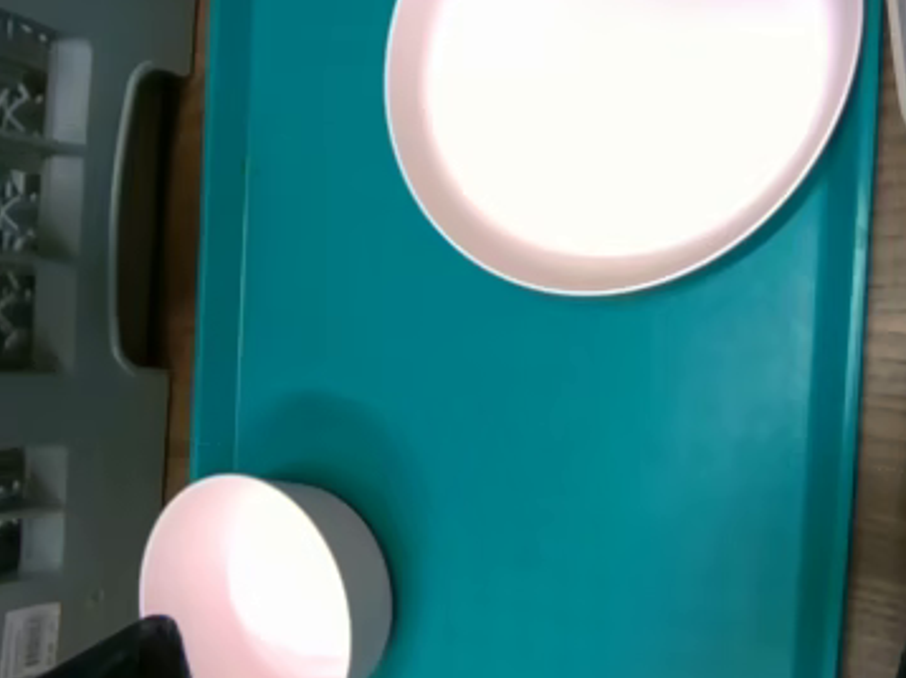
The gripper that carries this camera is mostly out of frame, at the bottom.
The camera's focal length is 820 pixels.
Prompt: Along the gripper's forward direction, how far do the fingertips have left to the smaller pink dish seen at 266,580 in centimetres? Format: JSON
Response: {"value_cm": 23.7}

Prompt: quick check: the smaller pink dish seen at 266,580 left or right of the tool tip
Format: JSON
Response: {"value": "left"}

